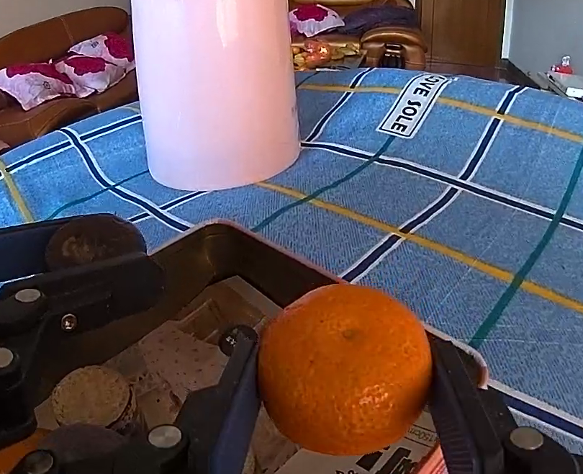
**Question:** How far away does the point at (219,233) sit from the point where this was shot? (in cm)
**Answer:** about 21.8 cm

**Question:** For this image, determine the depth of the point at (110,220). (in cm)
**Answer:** about 15.0 cm

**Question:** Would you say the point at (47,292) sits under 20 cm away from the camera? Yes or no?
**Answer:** yes

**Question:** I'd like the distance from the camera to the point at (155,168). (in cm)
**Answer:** about 36.0 cm

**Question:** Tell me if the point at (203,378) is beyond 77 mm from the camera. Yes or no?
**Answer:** yes

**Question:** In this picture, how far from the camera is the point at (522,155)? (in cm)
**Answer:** about 30.3 cm

